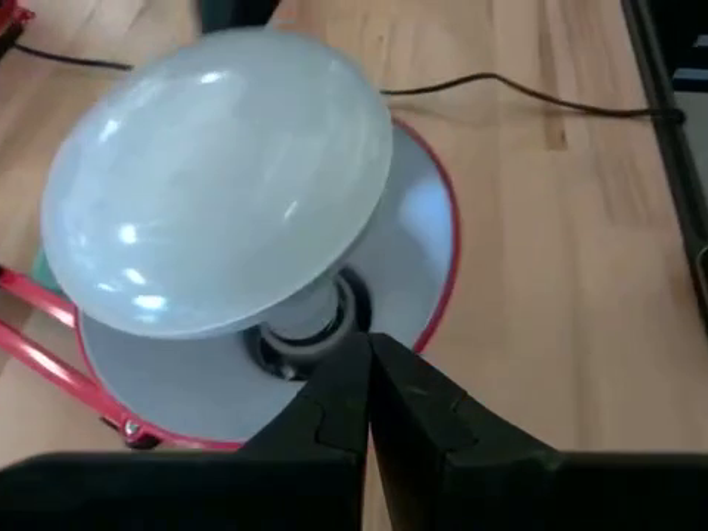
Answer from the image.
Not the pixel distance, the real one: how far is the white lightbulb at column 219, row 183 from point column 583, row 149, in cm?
31.2 centimetres or so.
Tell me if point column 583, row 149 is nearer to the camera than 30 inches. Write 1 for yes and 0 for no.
1
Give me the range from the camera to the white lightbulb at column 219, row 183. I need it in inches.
4.3 inches from the camera.
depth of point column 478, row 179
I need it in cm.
Close to 33.3 centimetres.
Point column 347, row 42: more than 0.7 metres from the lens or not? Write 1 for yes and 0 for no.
0
